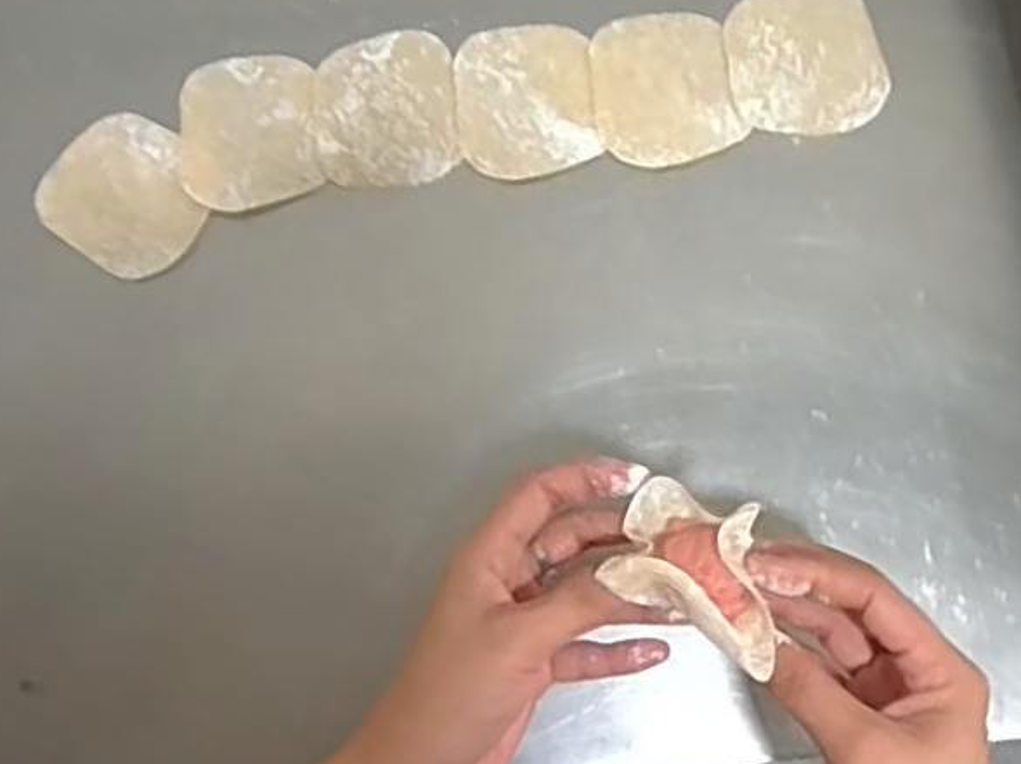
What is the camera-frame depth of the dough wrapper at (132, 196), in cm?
55.2
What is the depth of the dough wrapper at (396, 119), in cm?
55.7
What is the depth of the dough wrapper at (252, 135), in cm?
56.1
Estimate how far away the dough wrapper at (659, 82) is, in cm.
55.2
